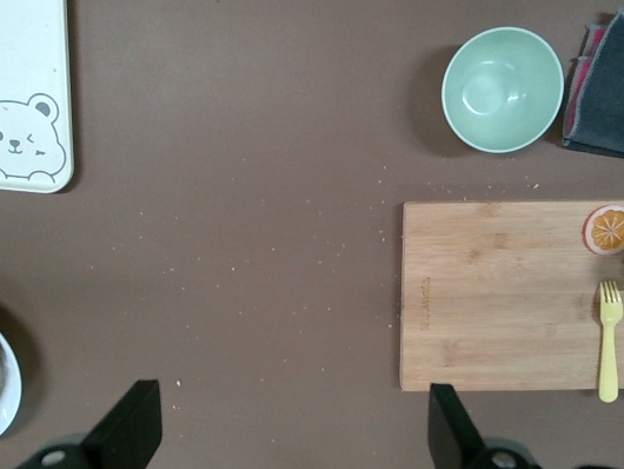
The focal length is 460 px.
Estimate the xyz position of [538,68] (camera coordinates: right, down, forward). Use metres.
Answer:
(0.227, -0.166, 0.443)

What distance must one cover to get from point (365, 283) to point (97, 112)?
1.201ft

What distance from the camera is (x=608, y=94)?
46.6 centimetres

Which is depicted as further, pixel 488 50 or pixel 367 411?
pixel 367 411

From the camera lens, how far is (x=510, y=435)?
584mm

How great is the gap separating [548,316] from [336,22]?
415 millimetres

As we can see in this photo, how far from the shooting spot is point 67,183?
537 mm

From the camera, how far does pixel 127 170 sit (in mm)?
534

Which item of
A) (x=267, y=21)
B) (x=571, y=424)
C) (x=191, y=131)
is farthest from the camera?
(x=571, y=424)

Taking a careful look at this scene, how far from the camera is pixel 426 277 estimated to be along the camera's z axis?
1.735ft

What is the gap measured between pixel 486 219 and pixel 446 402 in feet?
1.355

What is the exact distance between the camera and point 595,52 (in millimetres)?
462

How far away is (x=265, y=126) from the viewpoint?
1.680 ft

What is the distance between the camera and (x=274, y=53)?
493 mm

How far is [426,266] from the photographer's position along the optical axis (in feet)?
1.725

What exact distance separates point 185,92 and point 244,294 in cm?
24.4

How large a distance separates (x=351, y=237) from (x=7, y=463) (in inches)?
22.47

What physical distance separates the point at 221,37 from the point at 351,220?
248 mm

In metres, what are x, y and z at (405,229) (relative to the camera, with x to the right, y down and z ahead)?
(0.107, -0.006, 0.517)

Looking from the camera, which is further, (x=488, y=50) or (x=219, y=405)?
(x=219, y=405)

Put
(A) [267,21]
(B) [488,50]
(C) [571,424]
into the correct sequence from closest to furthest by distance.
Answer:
(B) [488,50]
(A) [267,21]
(C) [571,424]

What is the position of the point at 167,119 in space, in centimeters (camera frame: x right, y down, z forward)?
(-16.2, -13.0, 51.7)

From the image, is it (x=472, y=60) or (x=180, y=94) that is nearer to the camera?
(x=472, y=60)
